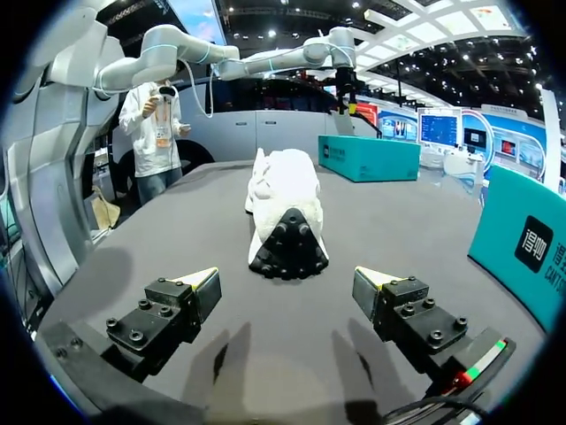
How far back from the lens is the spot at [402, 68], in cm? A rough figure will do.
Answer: About 430 centimeters.
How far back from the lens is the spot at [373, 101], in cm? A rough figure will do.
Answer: About 563 centimeters.
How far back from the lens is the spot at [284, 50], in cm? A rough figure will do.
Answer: About 59 centimeters.
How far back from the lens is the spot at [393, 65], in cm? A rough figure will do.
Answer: About 445 centimeters.
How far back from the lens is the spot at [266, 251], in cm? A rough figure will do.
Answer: About 19 centimeters.
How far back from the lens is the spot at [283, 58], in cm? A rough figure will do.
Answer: About 60 centimeters.
